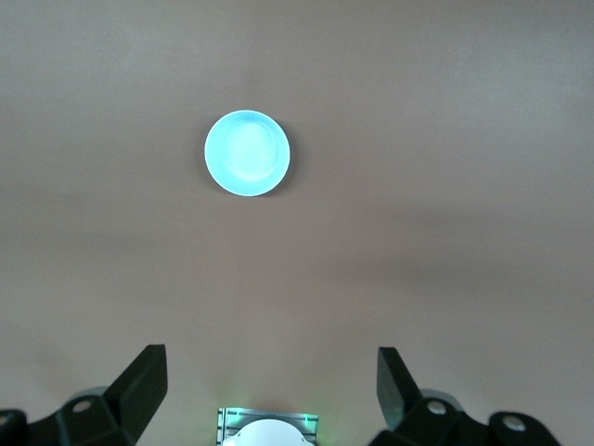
Seen from the camera, the surface at (x=407, y=106) lies at a depth of 530 millimetres.
The surface at (x=213, y=32) is at a depth of 498 millimetres.
Relative to the camera, the surface at (x=178, y=67) sits at a depth of 511 millimetres.
Comparing the surface at (x=148, y=426) and the surface at (x=568, y=226), the more distant object is the surface at (x=148, y=426).
